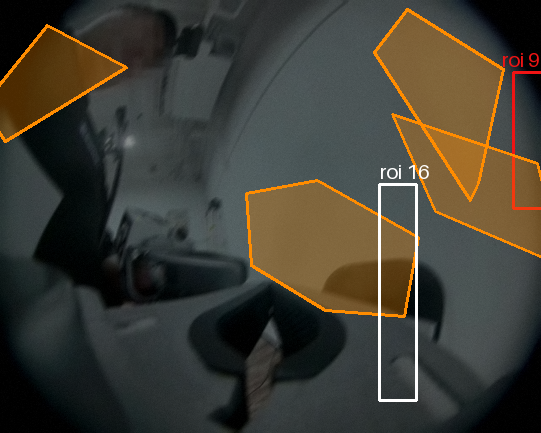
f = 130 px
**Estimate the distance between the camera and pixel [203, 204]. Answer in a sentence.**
The range from the camera to pixel [203, 204] is 2.56 m.

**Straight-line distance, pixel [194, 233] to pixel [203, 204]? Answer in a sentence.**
Pixel [203, 204] lies at a distance from pixel [194, 233] of about 0.66 m.

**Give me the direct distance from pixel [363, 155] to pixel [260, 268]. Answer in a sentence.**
The distance of pixel [363, 155] from pixel [260, 268] is about 0.96 m.

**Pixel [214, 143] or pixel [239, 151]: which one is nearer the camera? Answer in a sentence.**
Comparing pixel [214, 143] with pixel [239, 151], the nearer to the camera is pixel [239, 151].

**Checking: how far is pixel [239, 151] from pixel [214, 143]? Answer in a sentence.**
The distance of pixel [239, 151] from pixel [214, 143] is about 1.07 m.

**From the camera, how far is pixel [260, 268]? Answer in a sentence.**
The z-distance from the camera to pixel [260, 268] is 0.96 m.

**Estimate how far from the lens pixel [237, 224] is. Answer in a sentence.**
The z-distance from the camera to pixel [237, 224] is 1.27 m.

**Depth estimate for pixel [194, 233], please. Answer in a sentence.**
The camera is separated from pixel [194, 233] by 2.33 m.

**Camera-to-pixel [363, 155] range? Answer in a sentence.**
The camera depth at pixel [363, 155] is 0.35 m.

